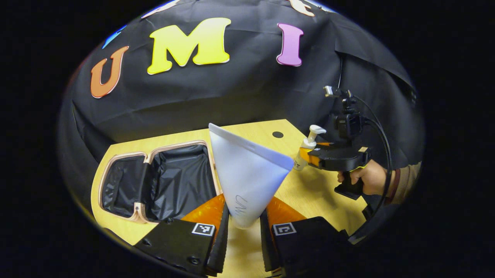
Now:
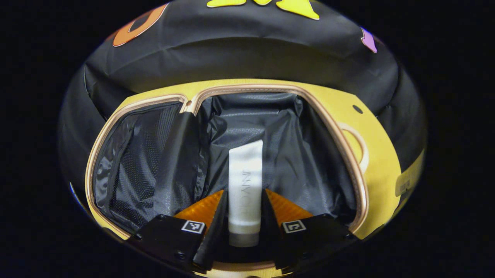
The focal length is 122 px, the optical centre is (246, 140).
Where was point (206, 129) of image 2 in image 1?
[157, 170]
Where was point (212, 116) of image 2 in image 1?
[161, 162]
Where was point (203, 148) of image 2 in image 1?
[155, 178]
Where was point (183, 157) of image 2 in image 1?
[146, 182]
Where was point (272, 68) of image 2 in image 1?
[200, 121]
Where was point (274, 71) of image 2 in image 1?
[203, 122]
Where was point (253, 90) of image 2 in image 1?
[177, 146]
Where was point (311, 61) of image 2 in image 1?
[228, 107]
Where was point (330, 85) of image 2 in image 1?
[254, 119]
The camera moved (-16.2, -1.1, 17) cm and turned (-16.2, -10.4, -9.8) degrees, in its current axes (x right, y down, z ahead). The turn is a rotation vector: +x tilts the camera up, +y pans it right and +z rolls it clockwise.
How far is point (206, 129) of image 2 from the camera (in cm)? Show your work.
Same point in image 1: (157, 170)
Lens distortion: too large to triangulate
Depth by eye ≈ 19.5 cm
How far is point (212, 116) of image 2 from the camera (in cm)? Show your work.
Same point in image 1: (161, 162)
Lens distortion: too large to triangulate
Depth by eye ≈ 22.2 cm
